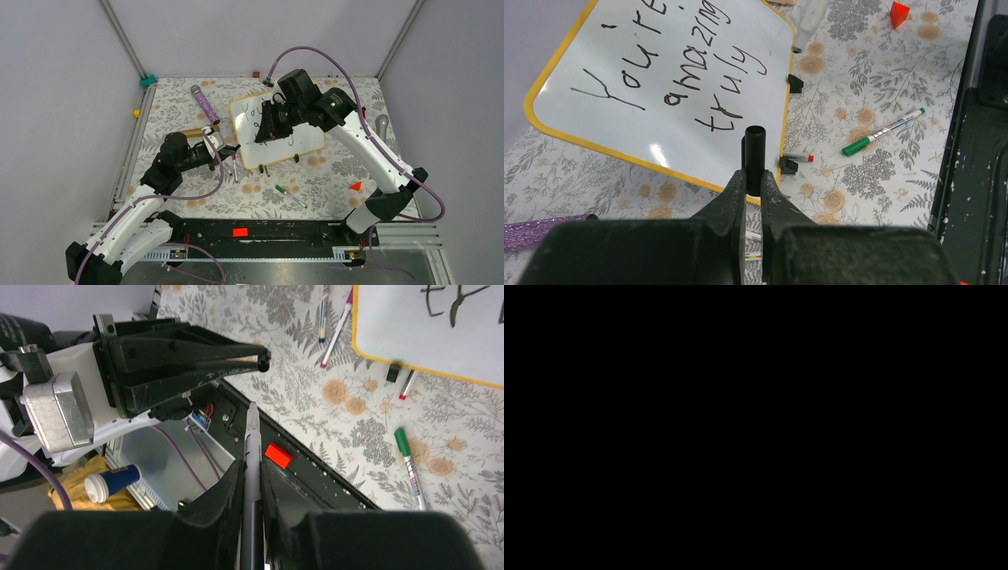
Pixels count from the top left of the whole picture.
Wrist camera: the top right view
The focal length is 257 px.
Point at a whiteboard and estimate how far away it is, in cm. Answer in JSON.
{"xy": [666, 149], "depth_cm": 26.7}
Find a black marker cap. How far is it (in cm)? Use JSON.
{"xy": [755, 151], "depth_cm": 13.5}
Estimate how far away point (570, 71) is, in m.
0.231
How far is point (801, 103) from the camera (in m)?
0.433
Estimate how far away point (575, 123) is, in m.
0.223
